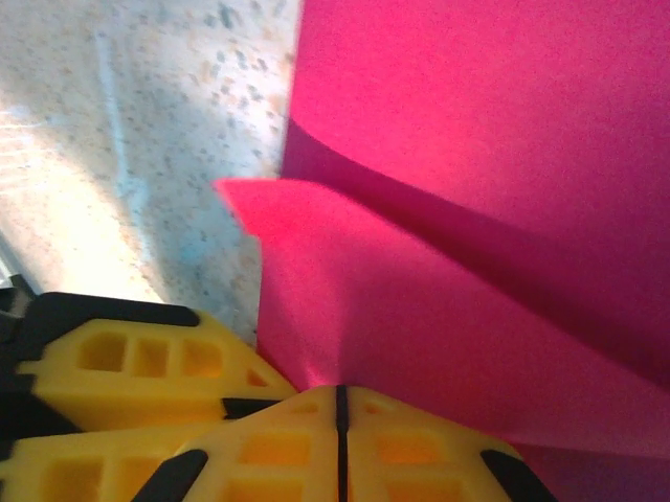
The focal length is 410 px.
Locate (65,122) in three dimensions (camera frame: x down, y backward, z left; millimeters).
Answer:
(-58, -177, 118)

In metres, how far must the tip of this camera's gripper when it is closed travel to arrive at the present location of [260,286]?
0.038

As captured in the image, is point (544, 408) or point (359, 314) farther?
point (359, 314)

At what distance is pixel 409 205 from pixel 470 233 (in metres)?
0.011

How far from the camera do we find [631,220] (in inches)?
1.89

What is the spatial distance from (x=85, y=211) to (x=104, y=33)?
0.333 feet

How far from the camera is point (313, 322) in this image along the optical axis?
93 millimetres

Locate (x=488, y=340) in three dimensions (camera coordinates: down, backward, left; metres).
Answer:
(0.013, -0.064, -0.024)

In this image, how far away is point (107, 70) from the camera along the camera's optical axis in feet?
0.433

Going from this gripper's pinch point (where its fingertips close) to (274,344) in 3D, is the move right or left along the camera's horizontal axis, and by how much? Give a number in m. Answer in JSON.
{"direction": "left", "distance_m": 0.018}

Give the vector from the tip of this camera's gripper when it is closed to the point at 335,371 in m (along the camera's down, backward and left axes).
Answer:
(-0.008, 0.000, 0.002)

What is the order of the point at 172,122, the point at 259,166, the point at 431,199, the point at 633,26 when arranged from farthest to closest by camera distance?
the point at 172,122 > the point at 259,166 > the point at 431,199 > the point at 633,26

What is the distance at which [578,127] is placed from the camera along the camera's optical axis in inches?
1.93

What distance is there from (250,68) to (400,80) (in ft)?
0.124

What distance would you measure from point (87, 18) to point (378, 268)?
130mm

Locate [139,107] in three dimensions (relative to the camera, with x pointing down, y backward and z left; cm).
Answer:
(-4.5, -12.5, 6.0)

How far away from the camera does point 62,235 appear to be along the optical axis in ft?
0.821

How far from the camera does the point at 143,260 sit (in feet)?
0.542

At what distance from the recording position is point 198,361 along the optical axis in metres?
0.110

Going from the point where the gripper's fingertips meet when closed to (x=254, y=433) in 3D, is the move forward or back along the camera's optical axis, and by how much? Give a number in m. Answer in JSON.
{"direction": "back", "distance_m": 0.025}

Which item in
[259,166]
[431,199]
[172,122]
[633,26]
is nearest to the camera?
[633,26]

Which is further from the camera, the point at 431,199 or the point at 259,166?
the point at 259,166

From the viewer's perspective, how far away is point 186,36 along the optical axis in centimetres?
9.7

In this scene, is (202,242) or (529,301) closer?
(529,301)

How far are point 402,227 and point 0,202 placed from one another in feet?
1.446

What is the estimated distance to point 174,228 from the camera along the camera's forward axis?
0.136 meters
